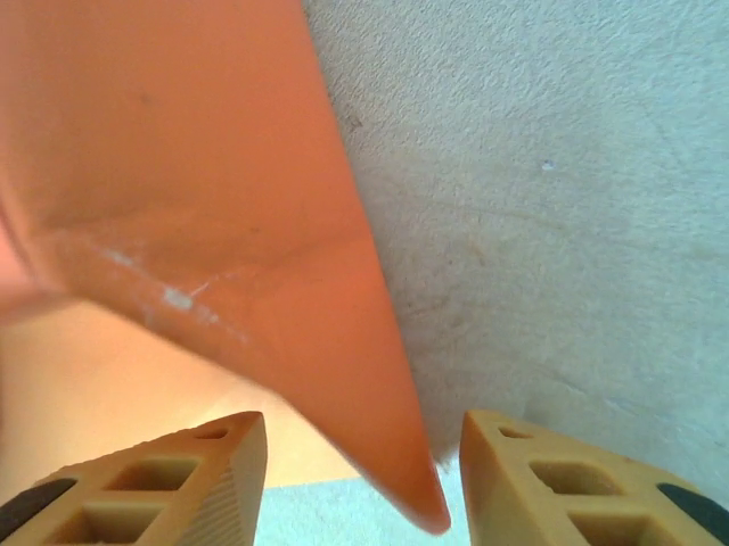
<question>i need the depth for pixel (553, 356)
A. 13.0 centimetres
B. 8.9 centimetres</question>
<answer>B</answer>
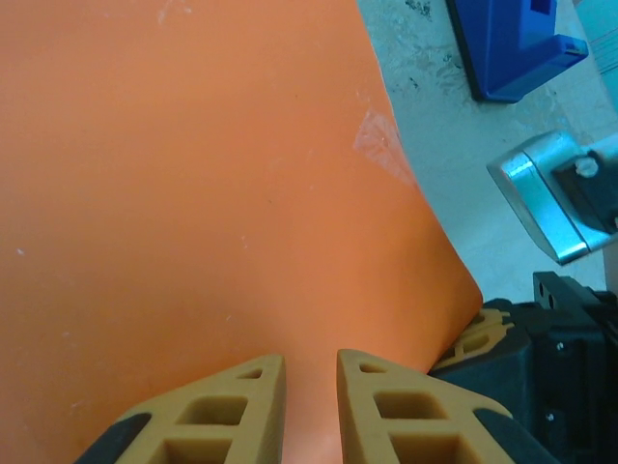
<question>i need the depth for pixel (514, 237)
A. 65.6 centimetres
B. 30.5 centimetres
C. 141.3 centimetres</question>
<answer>B</answer>
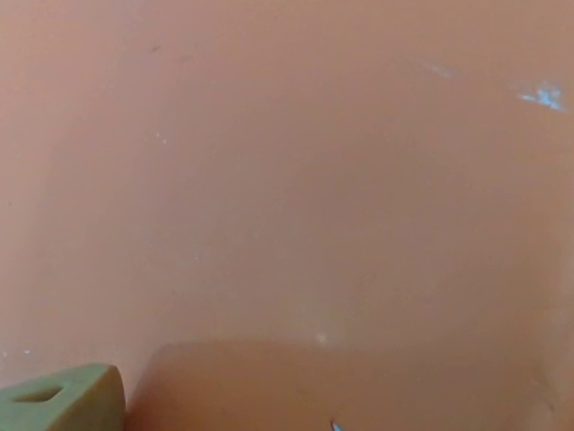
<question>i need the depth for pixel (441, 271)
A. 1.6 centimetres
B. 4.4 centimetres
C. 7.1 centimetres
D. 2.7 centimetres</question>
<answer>C</answer>
